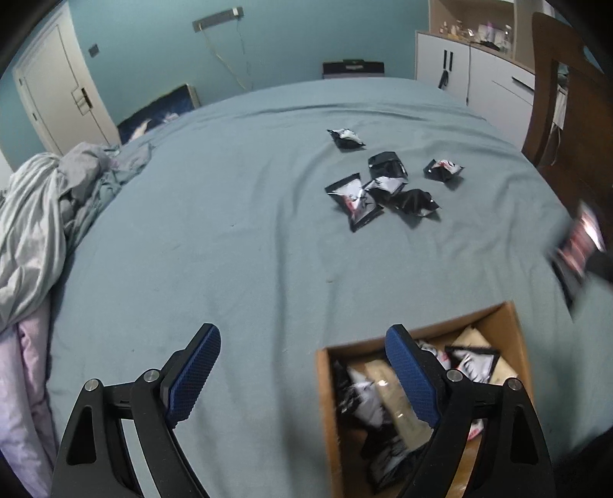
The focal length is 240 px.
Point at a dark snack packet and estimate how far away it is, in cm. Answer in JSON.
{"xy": [348, 192], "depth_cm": 28.4}
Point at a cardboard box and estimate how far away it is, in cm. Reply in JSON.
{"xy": [497, 322], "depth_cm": 15.5}
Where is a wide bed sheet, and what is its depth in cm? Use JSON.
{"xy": [228, 232], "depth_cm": 31.3}
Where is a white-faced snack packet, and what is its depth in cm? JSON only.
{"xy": [443, 170], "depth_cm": 29.9}
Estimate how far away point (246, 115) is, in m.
0.542
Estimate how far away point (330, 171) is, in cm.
35.6
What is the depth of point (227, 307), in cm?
25.3
